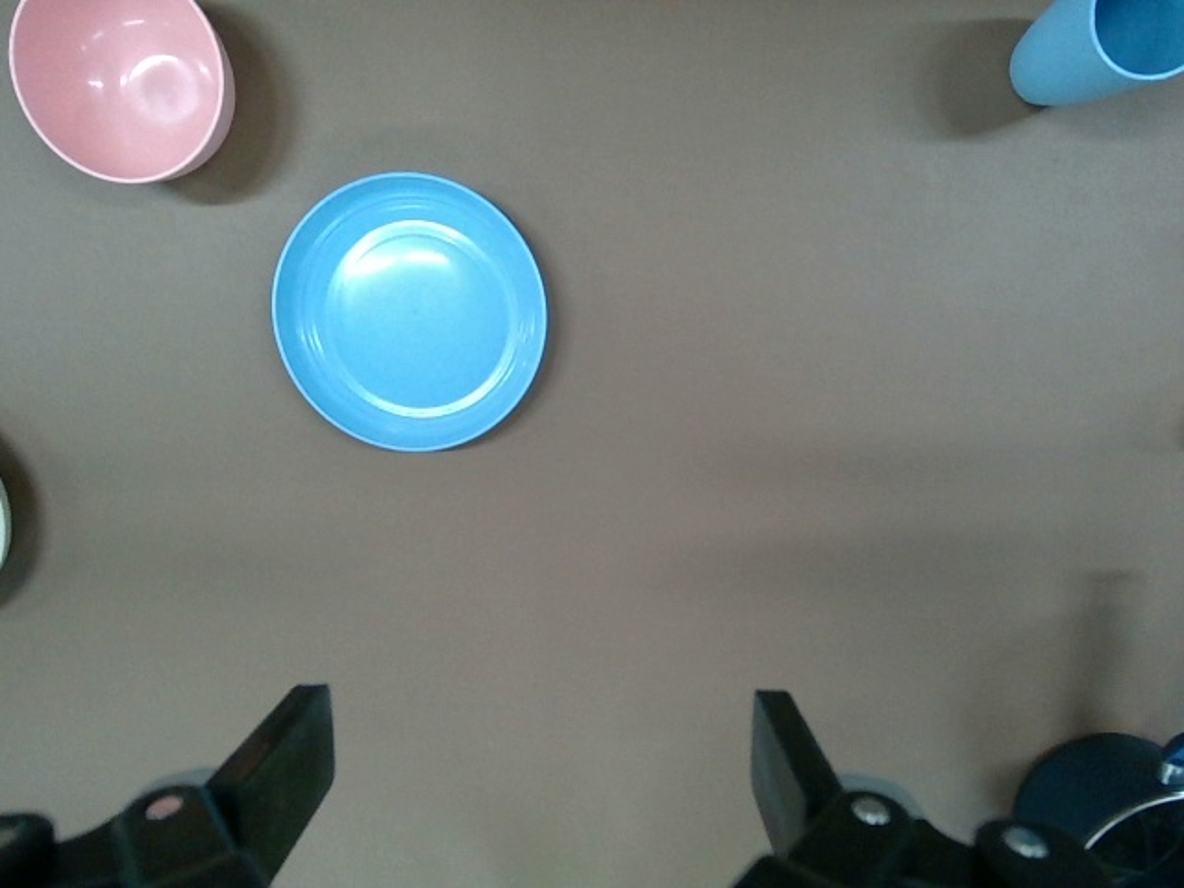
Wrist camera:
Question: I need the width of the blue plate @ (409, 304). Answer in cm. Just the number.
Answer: 20.0

